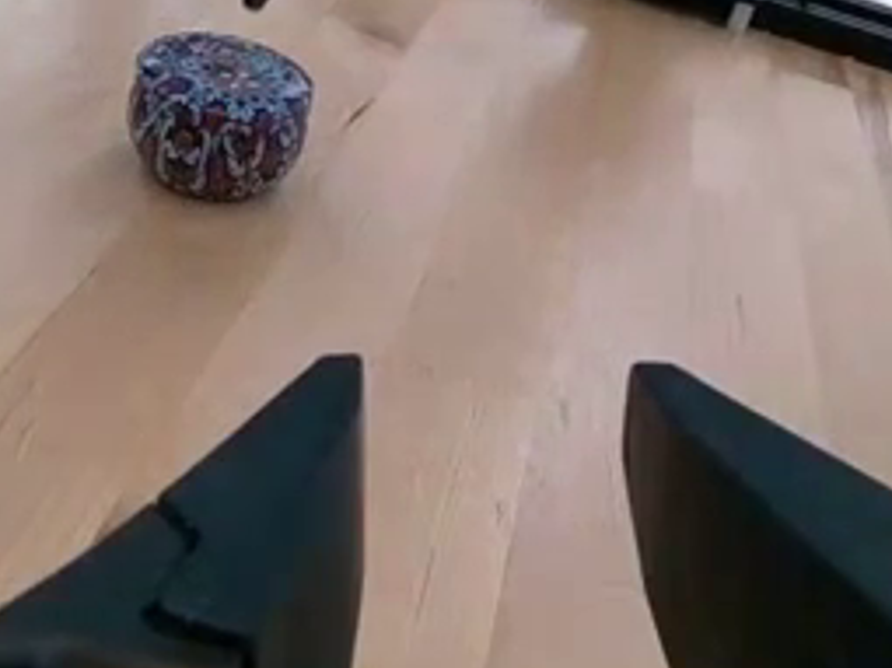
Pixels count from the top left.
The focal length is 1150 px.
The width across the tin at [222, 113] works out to 6 centimetres.
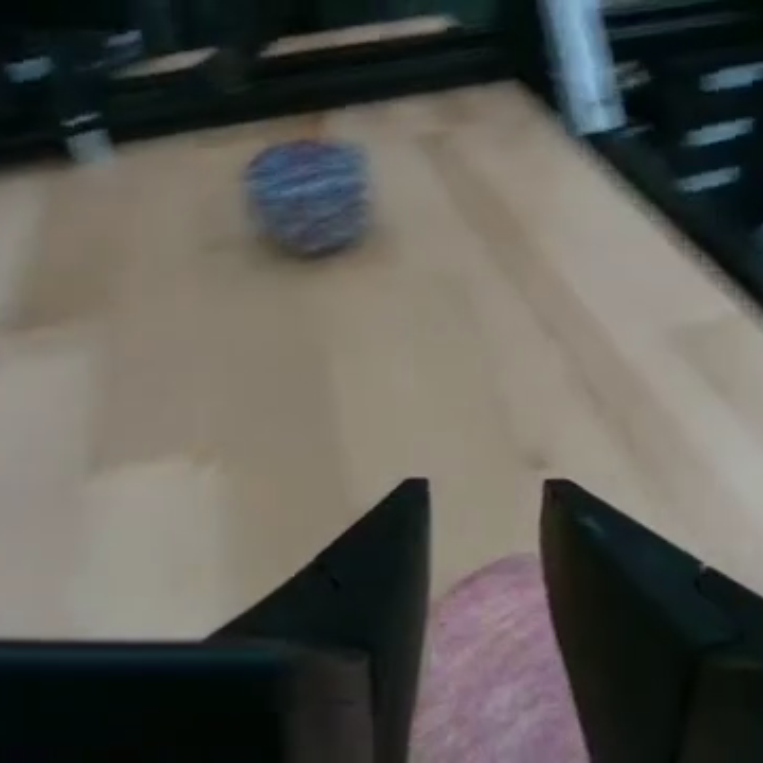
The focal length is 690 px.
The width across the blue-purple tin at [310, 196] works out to 6 centimetres.
